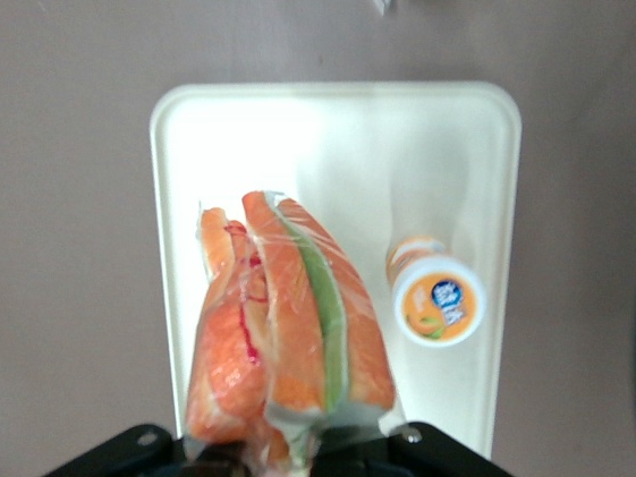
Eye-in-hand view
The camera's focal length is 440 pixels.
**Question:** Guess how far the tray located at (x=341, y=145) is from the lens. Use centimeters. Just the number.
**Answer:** 32.2

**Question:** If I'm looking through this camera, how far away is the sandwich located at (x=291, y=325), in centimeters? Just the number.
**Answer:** 11.3

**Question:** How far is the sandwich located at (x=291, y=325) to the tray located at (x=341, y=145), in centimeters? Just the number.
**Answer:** 22.9

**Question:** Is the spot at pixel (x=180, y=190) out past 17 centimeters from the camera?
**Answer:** yes

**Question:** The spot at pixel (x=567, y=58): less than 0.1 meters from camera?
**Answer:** no

